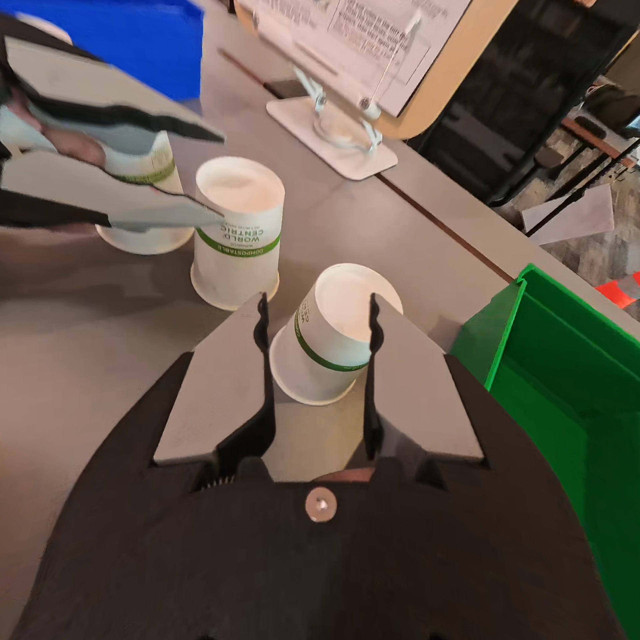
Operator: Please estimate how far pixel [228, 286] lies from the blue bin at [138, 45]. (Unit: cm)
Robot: 34.2 cm
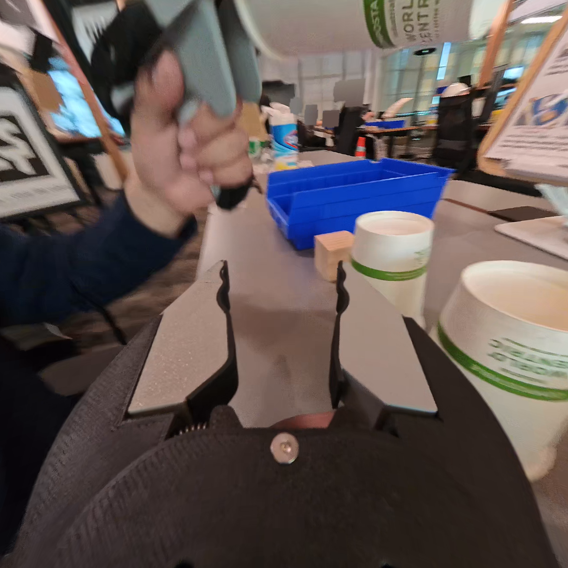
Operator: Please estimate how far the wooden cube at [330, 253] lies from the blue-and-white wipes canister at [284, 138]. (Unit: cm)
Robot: 64.4 cm
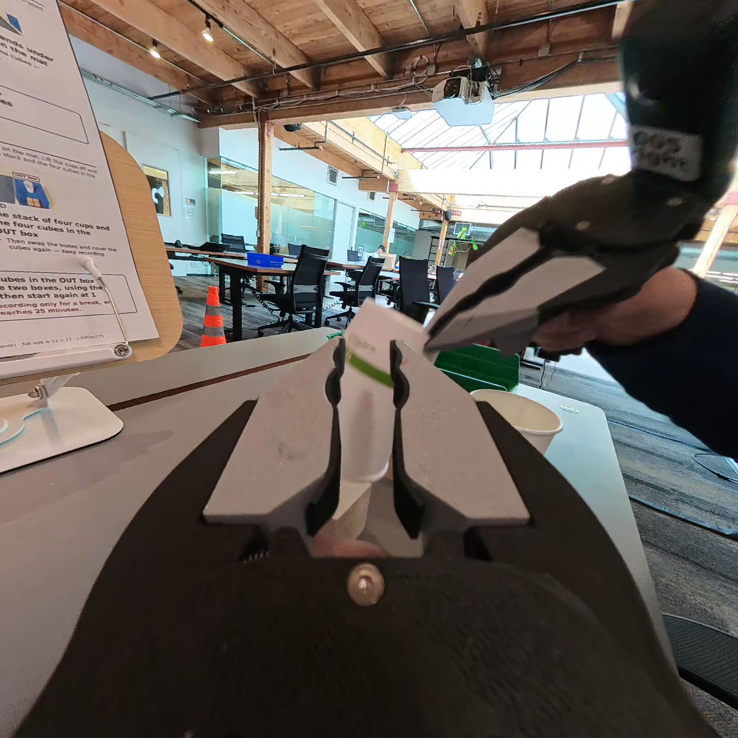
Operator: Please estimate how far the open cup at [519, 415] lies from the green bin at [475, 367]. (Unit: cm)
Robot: 28.2 cm
